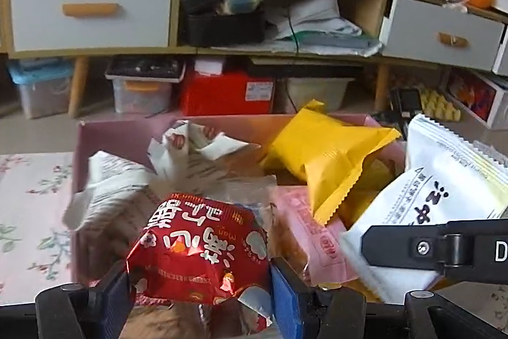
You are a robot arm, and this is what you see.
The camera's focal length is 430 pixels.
Q: If you traced a finger across the picture starting from its left side, would it hit the red snack packet located at x=201, y=251 after the white packet located at x=447, y=181?
A: No
Q: If pixels are streamed from the bottom row upward, does the red snack packet located at x=201, y=251 arrive before the white packet located at x=447, y=181?
A: Yes
Q: With only rightward moves allowed in the camera's view, which of the red snack packet located at x=201, y=251 or the white packet located at x=447, y=181 should be moved to close the gap between them?
A: The red snack packet
